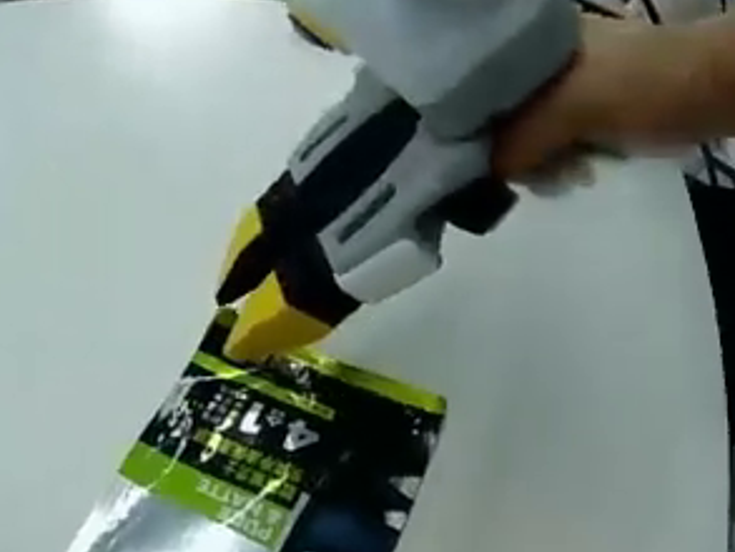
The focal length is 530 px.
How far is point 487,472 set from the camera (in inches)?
8.83

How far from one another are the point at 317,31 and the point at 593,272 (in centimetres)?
26.0

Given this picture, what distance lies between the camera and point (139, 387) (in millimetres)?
224

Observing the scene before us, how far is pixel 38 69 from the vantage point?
0.46m

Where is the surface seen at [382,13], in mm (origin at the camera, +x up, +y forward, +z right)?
(70, 129, 7)

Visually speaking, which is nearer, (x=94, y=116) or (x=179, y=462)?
(x=179, y=462)

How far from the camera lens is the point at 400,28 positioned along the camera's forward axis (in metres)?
0.13

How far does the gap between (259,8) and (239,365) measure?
529 mm

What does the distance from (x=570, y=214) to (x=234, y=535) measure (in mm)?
318

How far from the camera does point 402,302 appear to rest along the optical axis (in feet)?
0.93

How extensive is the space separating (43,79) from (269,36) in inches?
9.32

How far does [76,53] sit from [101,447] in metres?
0.48

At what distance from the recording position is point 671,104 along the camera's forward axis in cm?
13.3

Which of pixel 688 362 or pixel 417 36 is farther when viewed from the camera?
pixel 688 362

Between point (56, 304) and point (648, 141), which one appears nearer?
point (648, 141)

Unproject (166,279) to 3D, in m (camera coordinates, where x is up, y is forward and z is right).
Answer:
(0.000, 0.272, -0.107)

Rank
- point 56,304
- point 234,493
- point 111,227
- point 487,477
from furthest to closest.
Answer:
point 111,227 > point 56,304 > point 487,477 > point 234,493

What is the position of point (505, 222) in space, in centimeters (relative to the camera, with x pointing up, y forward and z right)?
(3.9, 35.2, 9.4)

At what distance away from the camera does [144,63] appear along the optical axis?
1.516 feet

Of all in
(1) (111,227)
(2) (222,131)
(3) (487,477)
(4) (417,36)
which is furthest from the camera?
(2) (222,131)

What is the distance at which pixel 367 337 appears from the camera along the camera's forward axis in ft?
0.87

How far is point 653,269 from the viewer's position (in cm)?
35.7

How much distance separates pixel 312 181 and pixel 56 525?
0.583ft
